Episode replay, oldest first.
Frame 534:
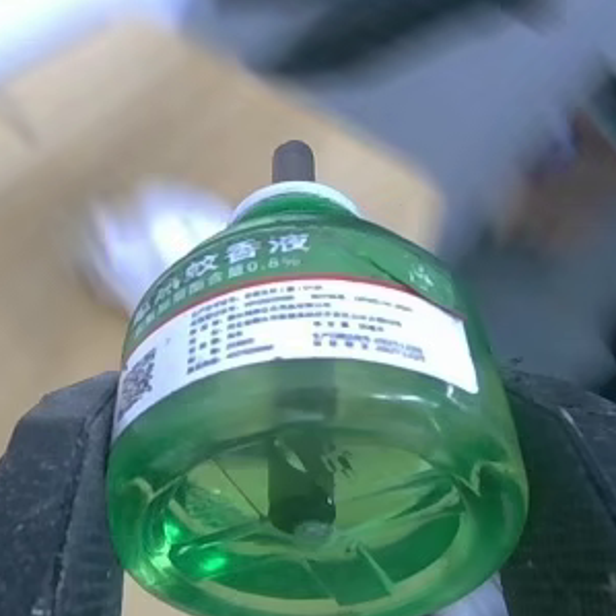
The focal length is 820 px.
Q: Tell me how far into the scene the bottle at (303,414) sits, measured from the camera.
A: approximately 2.7 inches
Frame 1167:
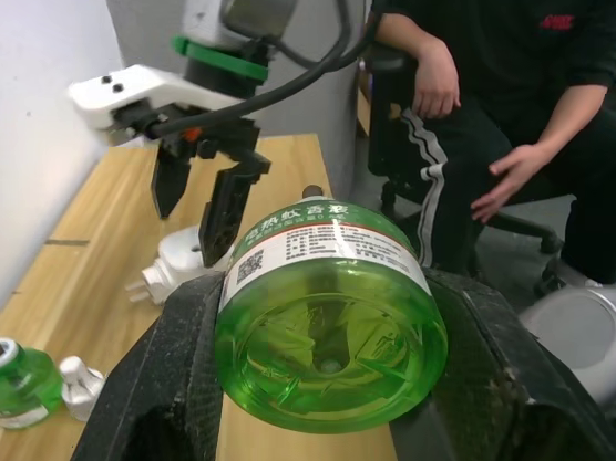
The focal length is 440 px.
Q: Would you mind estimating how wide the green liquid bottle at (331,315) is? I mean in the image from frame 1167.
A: approximately 1.6 inches
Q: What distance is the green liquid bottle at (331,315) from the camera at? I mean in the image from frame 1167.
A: approximately 2.9 inches
